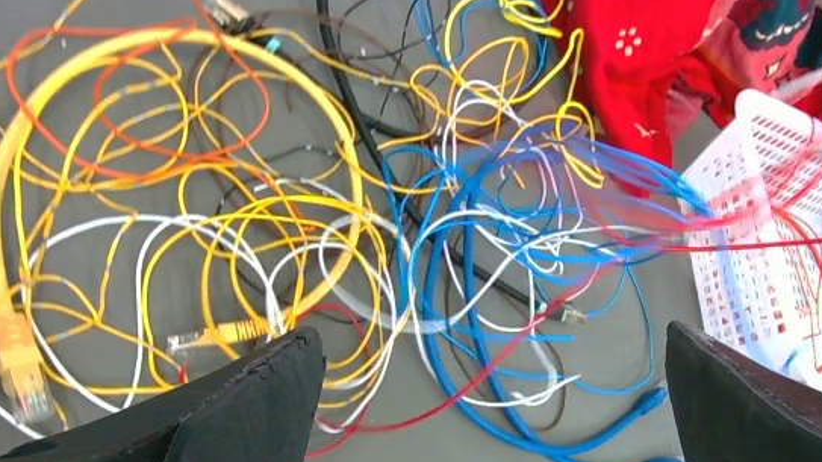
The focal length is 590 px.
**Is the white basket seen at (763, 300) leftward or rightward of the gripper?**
right

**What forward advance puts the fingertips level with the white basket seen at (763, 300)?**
192 mm

